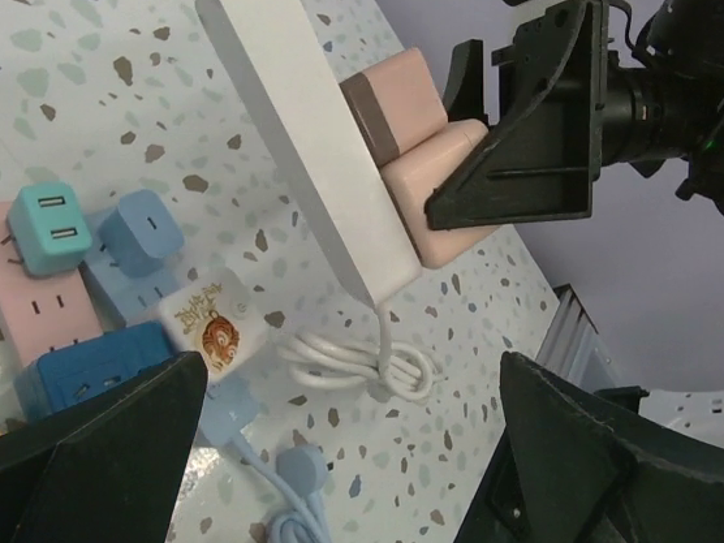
Quick check: how far is pixel (276, 169) from pixel (501, 149) (inches)? Number only.
11.0

At what distance from the camera does pixel (180, 448) appear (inches)? Number only.
5.1

From the camera's viewpoint, is pixel (399, 136) closer in than pixel (376, 413)?
Yes.

Report the depth value at pixel (102, 171). Measure in inches. Number only.
14.5

Please tell me the depth of pixel (501, 149) as seen from the camera. Measure in inches. Number only.
9.4

Guess how far pixel (119, 13) is from the lens. Measure in inches. Number only.
16.4

